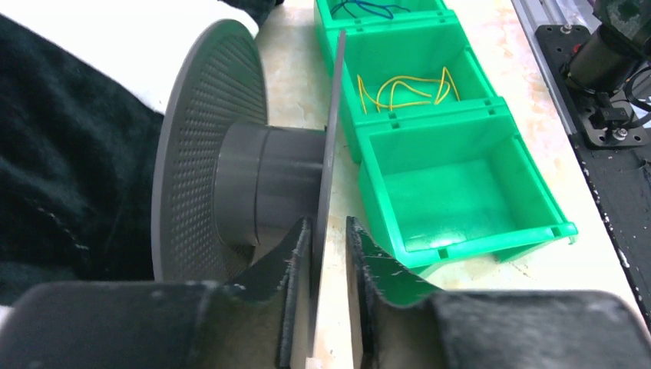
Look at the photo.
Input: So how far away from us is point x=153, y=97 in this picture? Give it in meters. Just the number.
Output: 0.229
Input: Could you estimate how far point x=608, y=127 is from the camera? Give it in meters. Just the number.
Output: 0.373
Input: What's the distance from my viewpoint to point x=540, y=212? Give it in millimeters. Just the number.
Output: 298
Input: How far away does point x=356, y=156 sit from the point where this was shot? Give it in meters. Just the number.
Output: 0.339
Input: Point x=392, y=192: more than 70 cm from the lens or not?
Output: No.
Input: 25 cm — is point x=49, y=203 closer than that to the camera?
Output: Yes.
